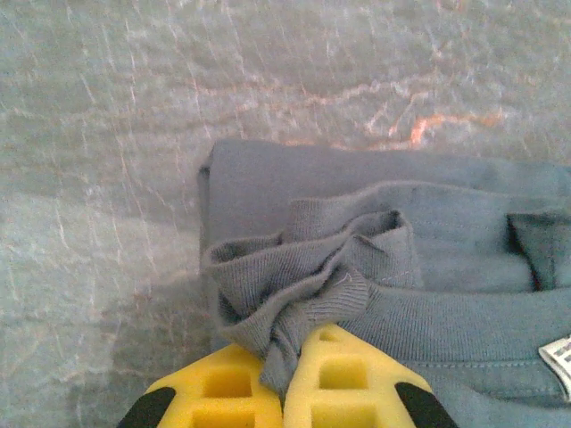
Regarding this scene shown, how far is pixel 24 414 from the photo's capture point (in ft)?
0.368

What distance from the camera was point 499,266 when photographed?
142 mm

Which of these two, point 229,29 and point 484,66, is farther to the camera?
point 484,66

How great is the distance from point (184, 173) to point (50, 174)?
5.0 cm

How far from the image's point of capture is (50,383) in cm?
11.6

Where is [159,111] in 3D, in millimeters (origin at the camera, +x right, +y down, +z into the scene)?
(-53, -45, 152)

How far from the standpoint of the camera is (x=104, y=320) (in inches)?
4.96

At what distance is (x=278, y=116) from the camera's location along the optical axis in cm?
17.2

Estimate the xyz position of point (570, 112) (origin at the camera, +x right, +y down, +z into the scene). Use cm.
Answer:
(21.5, -7.6, 25.8)

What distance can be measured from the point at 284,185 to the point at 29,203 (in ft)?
0.312

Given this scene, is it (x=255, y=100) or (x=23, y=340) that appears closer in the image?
(x=23, y=340)

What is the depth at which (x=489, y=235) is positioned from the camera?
0.146 m

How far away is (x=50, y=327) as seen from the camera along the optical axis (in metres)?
0.120

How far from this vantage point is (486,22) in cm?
25.2

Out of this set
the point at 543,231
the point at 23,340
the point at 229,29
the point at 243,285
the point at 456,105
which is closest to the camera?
the point at 243,285

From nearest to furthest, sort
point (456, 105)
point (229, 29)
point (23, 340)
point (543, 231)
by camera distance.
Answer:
1. point (23, 340)
2. point (543, 231)
3. point (229, 29)
4. point (456, 105)

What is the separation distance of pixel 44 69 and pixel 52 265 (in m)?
0.080

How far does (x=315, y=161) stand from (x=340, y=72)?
0.069m

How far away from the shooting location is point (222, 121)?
0.529 feet

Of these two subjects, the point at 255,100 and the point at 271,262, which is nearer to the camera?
the point at 271,262

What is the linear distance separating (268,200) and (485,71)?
196mm

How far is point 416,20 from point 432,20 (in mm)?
15

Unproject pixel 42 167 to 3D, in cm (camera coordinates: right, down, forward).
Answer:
(-9.0, -1.8, 13.2)
